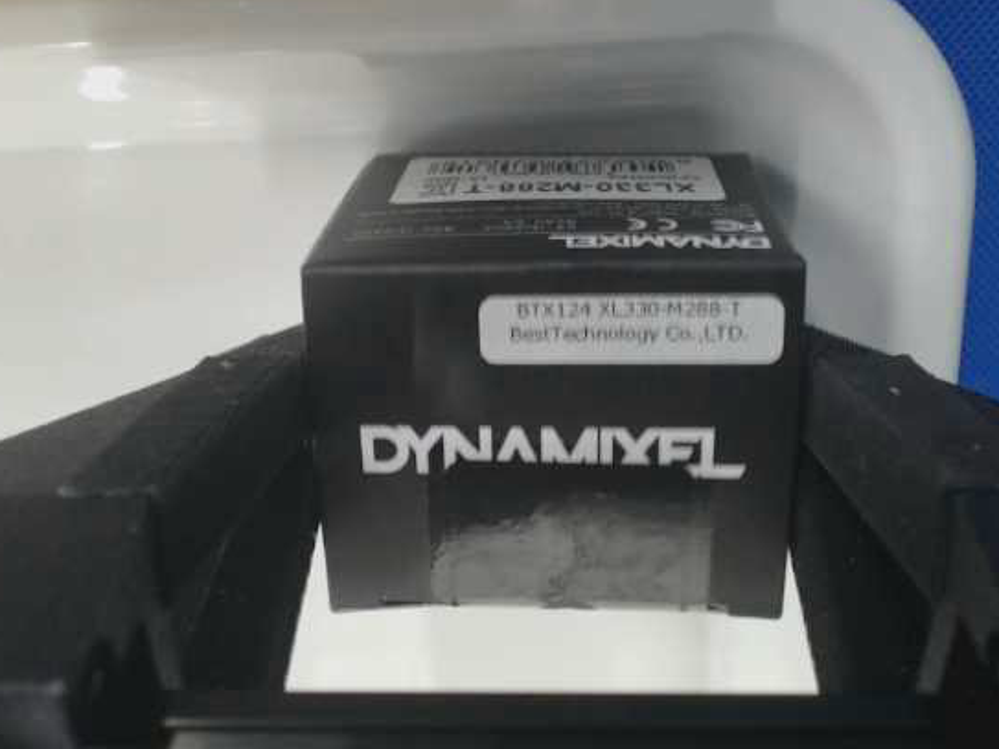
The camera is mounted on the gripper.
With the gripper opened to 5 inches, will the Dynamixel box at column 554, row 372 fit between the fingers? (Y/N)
Y.
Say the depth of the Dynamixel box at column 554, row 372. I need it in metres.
Around 0.132 metres.
